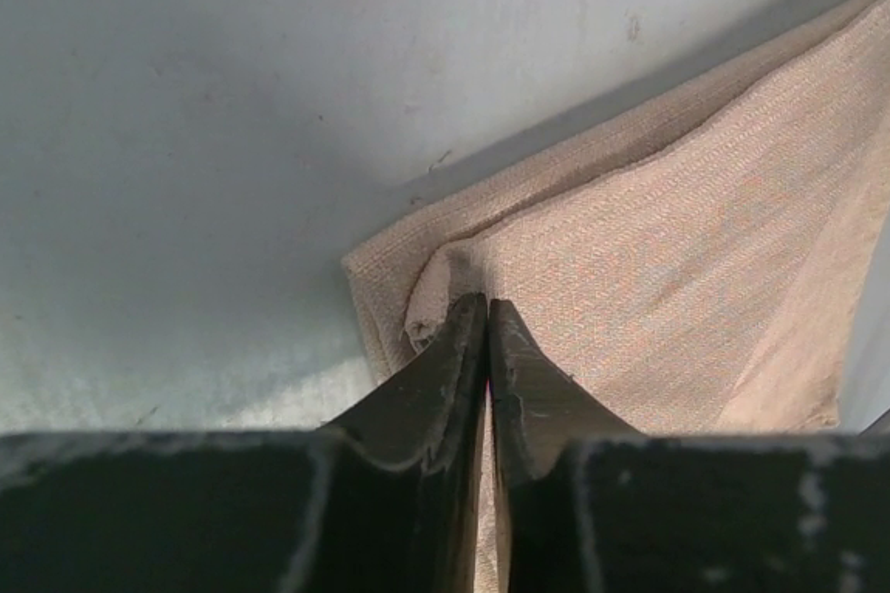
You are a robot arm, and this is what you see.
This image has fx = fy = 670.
Q1. Measure how far the cloth at (672, 237) is from the gripper's fingertips. No need to be exact.
A1. around 7 cm

